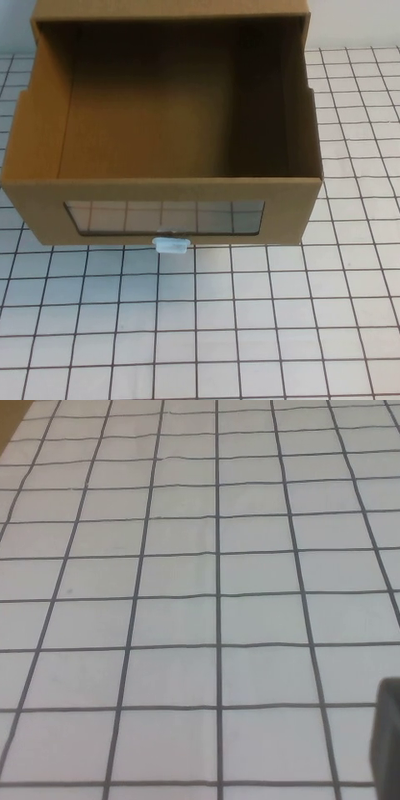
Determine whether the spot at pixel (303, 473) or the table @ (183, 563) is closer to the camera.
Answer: The table @ (183, 563)
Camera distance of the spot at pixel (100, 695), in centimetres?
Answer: 28.1 cm
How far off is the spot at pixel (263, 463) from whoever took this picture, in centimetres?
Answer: 43.4 cm
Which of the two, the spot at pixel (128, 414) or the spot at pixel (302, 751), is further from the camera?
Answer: The spot at pixel (128, 414)
